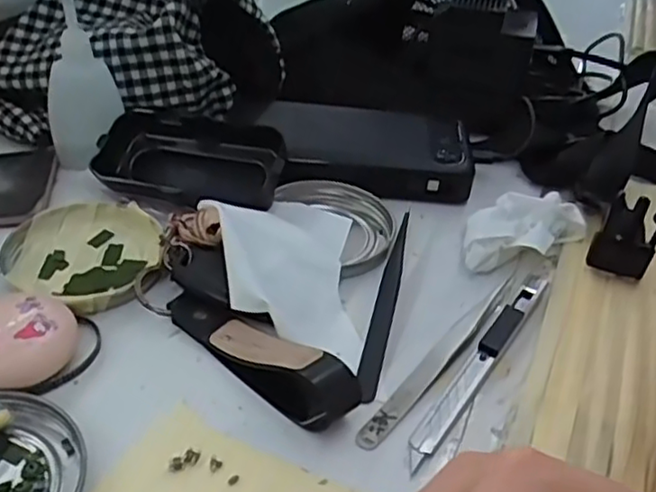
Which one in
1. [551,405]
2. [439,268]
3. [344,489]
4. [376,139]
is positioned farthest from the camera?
[376,139]

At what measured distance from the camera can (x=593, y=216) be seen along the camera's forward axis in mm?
388

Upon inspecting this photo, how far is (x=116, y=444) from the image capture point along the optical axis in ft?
0.86

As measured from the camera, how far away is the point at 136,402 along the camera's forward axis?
281mm

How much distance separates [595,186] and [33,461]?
338 mm

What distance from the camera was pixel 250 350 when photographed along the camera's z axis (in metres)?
0.29

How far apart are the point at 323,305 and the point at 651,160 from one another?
26.0 centimetres

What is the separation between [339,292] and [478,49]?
0.773ft

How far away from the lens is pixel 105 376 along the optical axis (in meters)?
0.29

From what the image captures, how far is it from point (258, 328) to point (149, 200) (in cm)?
12.0

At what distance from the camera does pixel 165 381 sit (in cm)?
29.1

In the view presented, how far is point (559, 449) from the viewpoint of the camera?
0.888 feet

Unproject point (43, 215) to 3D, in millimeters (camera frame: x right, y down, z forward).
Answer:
(-153, -16, 359)

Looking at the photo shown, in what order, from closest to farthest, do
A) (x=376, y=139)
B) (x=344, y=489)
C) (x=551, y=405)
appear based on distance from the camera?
(x=344, y=489) < (x=551, y=405) < (x=376, y=139)

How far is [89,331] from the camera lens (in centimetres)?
30.5

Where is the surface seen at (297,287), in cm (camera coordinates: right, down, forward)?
(-1.5, 2.0, 32.4)

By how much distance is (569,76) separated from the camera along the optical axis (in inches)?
20.31

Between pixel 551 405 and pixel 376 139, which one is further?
pixel 376 139

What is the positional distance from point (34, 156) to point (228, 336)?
0.19 meters

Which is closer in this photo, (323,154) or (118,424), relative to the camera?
(118,424)

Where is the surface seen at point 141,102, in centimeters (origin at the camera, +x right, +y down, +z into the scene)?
(-11.7, -9.0, 41.8)

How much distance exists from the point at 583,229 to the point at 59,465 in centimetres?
29.2
